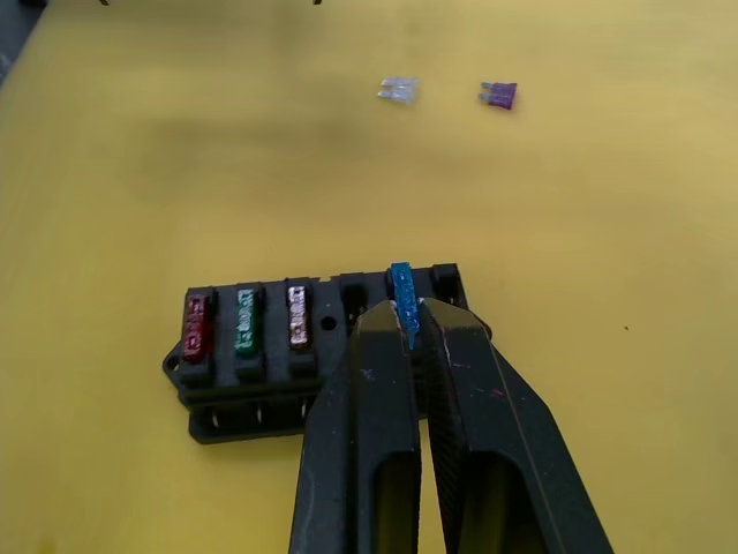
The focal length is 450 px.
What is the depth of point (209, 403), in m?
0.134
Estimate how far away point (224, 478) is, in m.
0.143
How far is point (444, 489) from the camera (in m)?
0.070
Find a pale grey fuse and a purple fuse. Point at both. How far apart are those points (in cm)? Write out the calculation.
Pale grey fuse: at (397, 89), depth: about 23.6 cm
Purple fuse: at (499, 94), depth: about 23.3 cm
Offset across the image: about 5.3 cm
Depth offset = 23.6 - 23.3 = 0.3 cm
Straight-line distance = sqrt(offset across the image^2 + depth offset^2) = sqrt(5.3^2 + 0.3^2) = 5.3 cm
